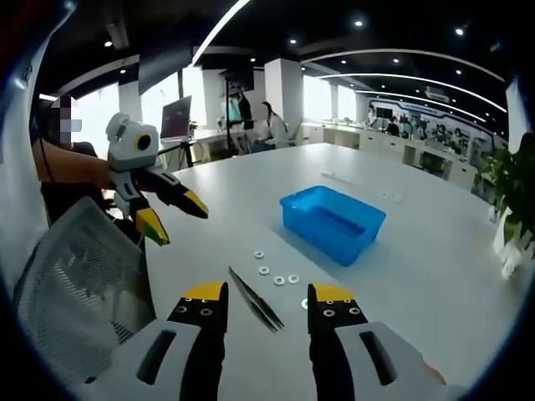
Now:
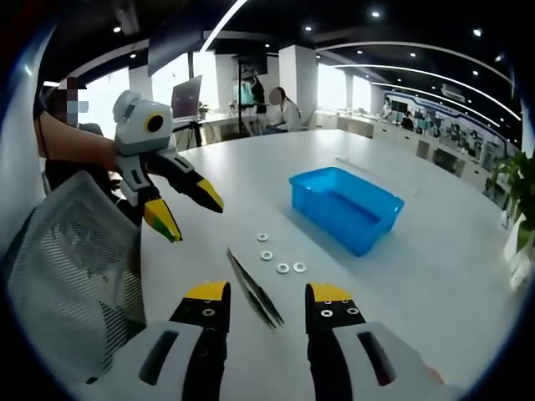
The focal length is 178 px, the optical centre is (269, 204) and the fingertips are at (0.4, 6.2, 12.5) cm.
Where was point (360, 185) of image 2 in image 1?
[345, 201]
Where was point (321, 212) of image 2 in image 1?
[309, 228]
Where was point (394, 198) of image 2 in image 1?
[376, 211]
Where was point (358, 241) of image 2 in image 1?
[344, 253]
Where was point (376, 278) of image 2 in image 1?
[363, 284]
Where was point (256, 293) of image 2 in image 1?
[258, 303]
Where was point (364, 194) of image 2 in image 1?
[348, 208]
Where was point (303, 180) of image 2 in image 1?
[292, 201]
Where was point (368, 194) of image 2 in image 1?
[352, 208]
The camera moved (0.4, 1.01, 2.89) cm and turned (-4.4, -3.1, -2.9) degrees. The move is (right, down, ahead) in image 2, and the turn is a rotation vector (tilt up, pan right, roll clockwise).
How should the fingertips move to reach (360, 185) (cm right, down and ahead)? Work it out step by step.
In image 1: (345, 201)
Lens distortion: small
Corrected for the turn = (345, 201) rotated by (4.4, 3.1, 2.9) degrees = (357, 191)
Shift in y = 191 - 185 = 6 px, too small to triangulate
Depth ≈ 29.6 cm
Right of the camera ≈ 16.9 cm
Down from the camera ≈ -3.5 cm
Offset = (right, down, depth) - fingertips = (16.9, -3.5, 29.6) - (0.4, 6.2, 12.5) = (16.5, -9.7, 17.1) cm
Between the fingers? no
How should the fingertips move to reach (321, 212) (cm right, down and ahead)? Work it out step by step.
In image 1: (309, 228)
Lens distortion: small
Corrected for the turn = (309, 228) rotated by (4.4, 3.1, 2.9) degrees = (318, 217)
Shift in y = 217 - 212 = 5 px, too small to triangulate
Depth ≈ 25.2 cm
Right of the camera ≈ 7.6 cm
Down from the camera ≈ 1.1 cm
Offset = (right, down, depth) - fingertips = (7.6, 1.1, 25.2) - (0.4, 6.2, 12.5) = (7.2, -5.1, 12.7) cm
Between the fingers? no
